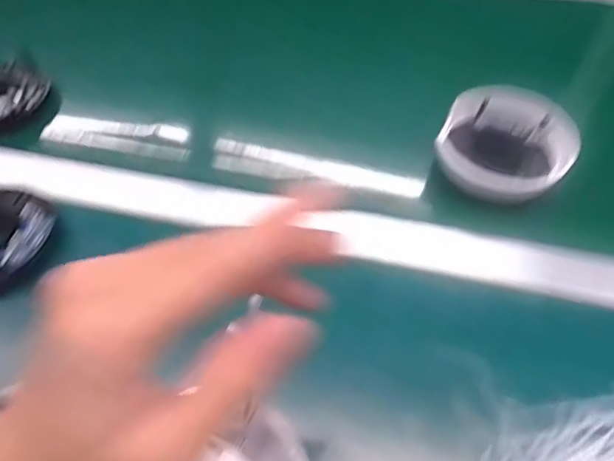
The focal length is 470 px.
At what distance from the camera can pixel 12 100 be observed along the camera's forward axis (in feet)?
1.616

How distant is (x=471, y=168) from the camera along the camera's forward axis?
430mm

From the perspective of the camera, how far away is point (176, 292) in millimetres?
119

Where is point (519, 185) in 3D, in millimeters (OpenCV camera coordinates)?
(190, -41, 421)

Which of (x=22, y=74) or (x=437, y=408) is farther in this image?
(x=22, y=74)

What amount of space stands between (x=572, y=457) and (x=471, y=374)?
8.0 centimetres

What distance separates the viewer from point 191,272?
11.9 centimetres

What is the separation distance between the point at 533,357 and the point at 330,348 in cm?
15.1

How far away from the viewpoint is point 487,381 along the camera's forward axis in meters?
0.355

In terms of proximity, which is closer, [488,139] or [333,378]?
[333,378]

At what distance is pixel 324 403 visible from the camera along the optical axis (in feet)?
1.164

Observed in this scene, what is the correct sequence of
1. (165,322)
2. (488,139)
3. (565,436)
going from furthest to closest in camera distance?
(488,139)
(565,436)
(165,322)

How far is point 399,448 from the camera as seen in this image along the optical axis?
34.7 centimetres

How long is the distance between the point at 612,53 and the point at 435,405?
62.4 cm

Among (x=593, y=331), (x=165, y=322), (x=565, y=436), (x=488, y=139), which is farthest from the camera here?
(x=488, y=139)

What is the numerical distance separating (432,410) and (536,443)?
7.2 cm

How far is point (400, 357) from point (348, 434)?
7.0 cm

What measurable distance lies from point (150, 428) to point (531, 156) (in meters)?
0.426

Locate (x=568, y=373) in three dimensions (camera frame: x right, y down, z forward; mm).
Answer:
(189, 103, 341)

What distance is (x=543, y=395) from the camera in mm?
339

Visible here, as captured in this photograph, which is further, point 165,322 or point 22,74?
point 22,74

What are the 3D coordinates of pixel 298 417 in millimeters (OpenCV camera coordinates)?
(-6, 138, 347)

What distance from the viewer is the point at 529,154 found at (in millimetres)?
445
